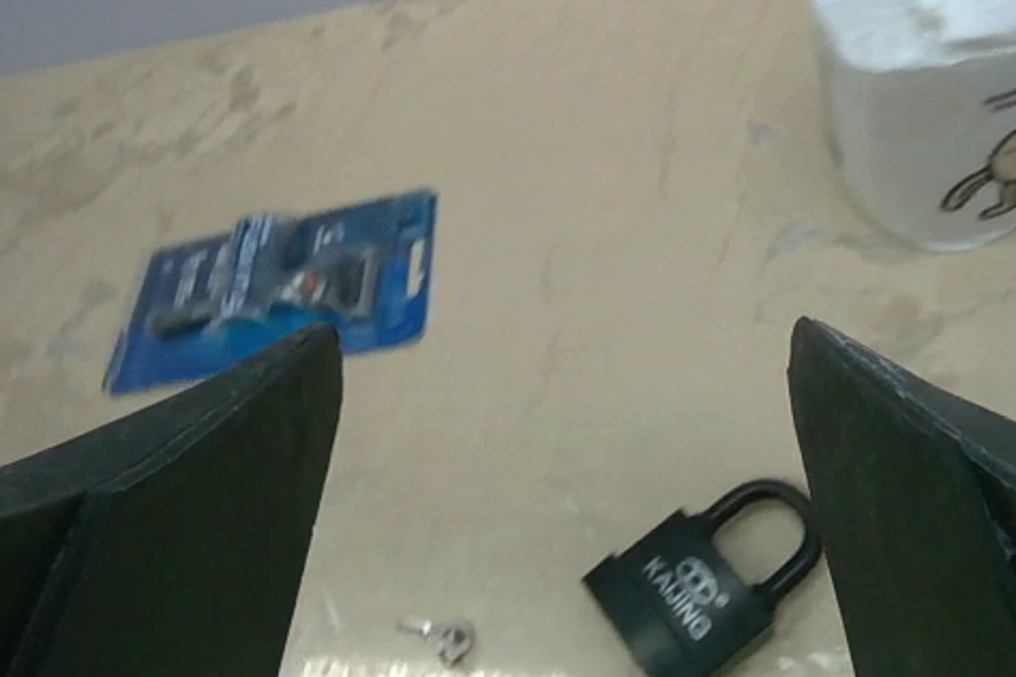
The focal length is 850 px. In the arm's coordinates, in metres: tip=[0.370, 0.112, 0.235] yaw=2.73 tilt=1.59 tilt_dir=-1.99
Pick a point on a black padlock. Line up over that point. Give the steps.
Black padlock: pixel (684, 611)
Spot straight below the gripper: (746, 637)
Error right in the picture ≈ -0.019 m
Error up in the picture ≈ 0.009 m
Picture right, in the arm's axes = (cos(yaw), sin(yaw)) = (cos(2.73), sin(2.73)) = (-0.916, 0.400)
Picture up, in the arm's axes = (-sin(yaw), cos(yaw)) = (-0.400, -0.916)
Move = error right · picture right + error up · picture up = -0.019 · (-0.916, 0.400) + 0.009 · (-0.400, -0.916) = (0.014, -0.016) m
Target = tip + move = (0.370, 0.112) + (0.014, -0.016) = (0.384, 0.096) m
Length of the move = √(0.014² + (-0.016)²) = 0.021 m
Lined up to begin with (within 0.02 m)? 0.021 ≥ 0.02, so no
